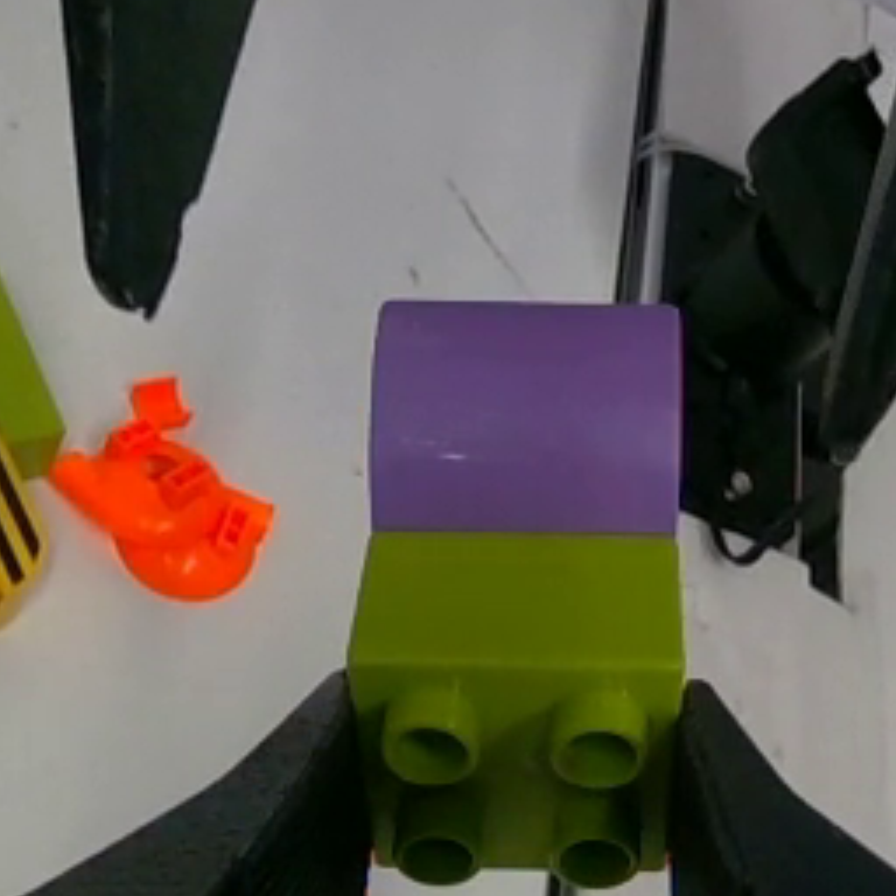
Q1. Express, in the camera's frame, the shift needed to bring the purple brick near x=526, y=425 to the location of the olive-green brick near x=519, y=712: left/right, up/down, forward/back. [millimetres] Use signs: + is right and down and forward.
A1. +0, +28, -10

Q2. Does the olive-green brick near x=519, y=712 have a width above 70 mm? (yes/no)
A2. No.

